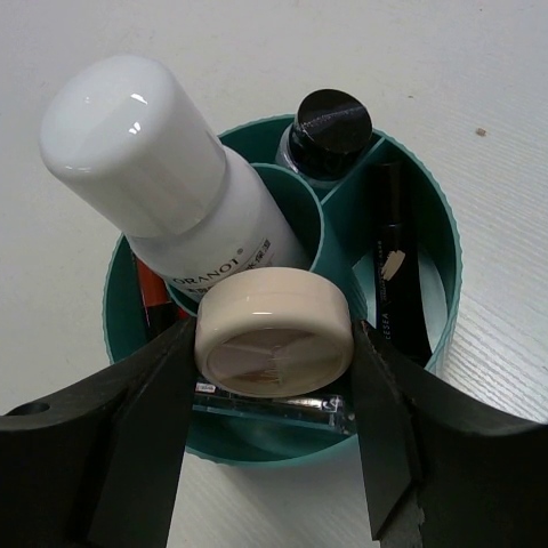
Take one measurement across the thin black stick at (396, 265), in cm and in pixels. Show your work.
True span ≈ 1.8 cm
Opposite edges: (374, 268), (418, 263)
Span in pixels = sqrt((418 - 374)^2 + (268 - 263)^2) = 44 px
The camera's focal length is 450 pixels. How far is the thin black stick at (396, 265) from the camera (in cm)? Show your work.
Depth = focal length * true span / span in pixels = 450 * 1.8 / 44 = 18.4 cm
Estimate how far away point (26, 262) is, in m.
0.35
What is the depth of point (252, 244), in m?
0.13
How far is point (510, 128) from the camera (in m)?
0.27
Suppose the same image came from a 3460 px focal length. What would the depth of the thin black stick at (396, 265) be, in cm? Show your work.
Depth = focal length * true span / span in pixels = 3460 * 1.8 / 44 = 141.5 cm
